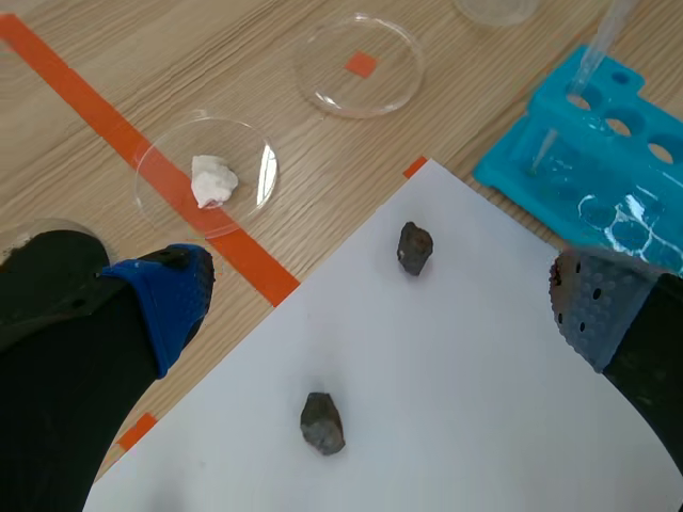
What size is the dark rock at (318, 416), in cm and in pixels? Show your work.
Real size ≈ 2.9 cm
Edges: (312, 392), (328, 454)
Size in pixels = √((328 − 312)² + (454 − 392)²) = 64 px
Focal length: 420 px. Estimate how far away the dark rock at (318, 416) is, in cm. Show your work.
Distance = focal length × real size / size in pixels = 420 × 2.9 / 64 = 19.0 cm
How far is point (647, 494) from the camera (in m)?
0.199
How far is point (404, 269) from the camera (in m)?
0.243
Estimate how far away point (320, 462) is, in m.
0.204
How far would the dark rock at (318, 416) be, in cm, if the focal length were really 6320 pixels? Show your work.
Distance = focal length × real size / size in pixels = 6320 × 2.9 / 64 = 286.4 cm
